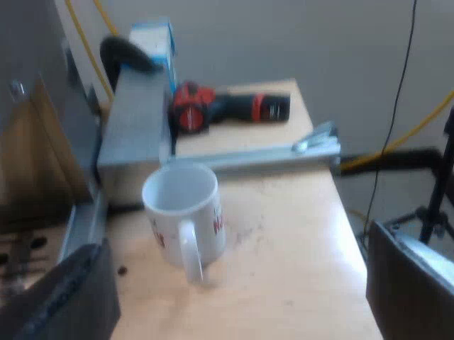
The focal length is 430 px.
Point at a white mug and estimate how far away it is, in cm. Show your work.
Location: (180, 194)
Endpoints: (152, 227), (221, 217)
Span in pixels = sqrt((221 - 152)^2 + (227 - 217)^2) = 70 px
Actual span: about 7.5 cm
Distance = focal length * actual span / span in pixels = 430 * 7.5 / 70 = 46.1 cm
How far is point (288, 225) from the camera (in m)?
0.530
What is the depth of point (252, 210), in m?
0.556
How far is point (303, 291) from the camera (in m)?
0.457
